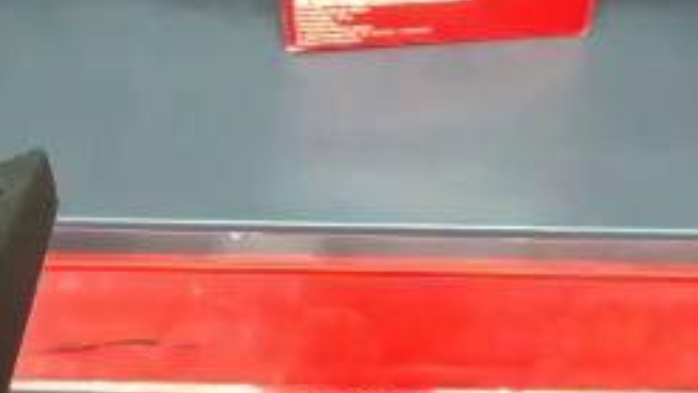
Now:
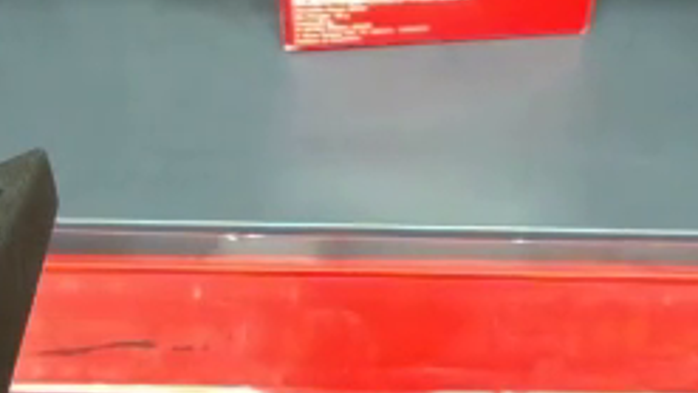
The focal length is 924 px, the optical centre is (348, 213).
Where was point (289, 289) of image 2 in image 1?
[290, 287]
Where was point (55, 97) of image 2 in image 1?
[59, 97]
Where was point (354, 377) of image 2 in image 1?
[355, 375]
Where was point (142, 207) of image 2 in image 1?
[146, 206]
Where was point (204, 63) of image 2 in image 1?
[207, 64]
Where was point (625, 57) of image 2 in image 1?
[625, 59]
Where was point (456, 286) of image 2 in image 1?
[457, 285]
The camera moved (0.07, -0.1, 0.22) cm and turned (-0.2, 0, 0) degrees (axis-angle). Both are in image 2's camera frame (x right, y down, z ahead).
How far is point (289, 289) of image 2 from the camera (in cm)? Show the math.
Match in image 1: (290, 287)
Lens distortion: small
With the camera's turn undone = (290, 287) rotated by (0.2, 0, 0) degrees = (290, 284)
Disparity in y = 284 − 289 = -5 px, too small to triangulate
Estimated depth ≈ 24.0 cm
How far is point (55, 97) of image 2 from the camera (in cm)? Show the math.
Match in image 1: (59, 97)
Lens distortion: small
With the camera's turn undone = (59, 97) rotated by (0.2, 0, 0) degrees = (59, 94)
Disparity in x = 59 − 55 = 4 px, too small to triangulate
Estimated depth ≈ 28.3 cm
